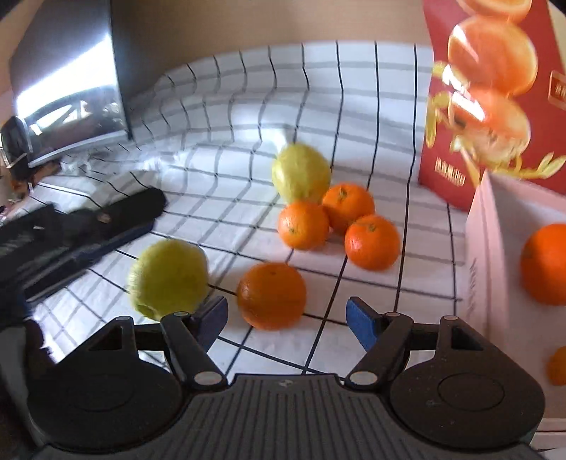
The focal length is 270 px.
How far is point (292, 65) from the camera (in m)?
0.295
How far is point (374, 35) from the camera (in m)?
0.230
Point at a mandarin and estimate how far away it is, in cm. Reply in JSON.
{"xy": [346, 202], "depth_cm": 21.5}
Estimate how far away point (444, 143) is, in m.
0.221
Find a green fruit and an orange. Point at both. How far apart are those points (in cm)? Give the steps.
Green fruit: pixel (168, 280), depth ~ 16.5 cm
Orange: pixel (272, 291), depth ~ 16.0 cm
Difference in the image plane ~ 7.2 cm
Depth difference = 16.5 - 16.0 = 0.5 cm
Straight-line distance = sqrt(difference in the image plane**2 + depth difference**2) = sqrt(7.2**2 + 0.5**2) = 7.2 cm
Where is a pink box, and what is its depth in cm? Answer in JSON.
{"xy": [509, 210], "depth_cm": 17.1}
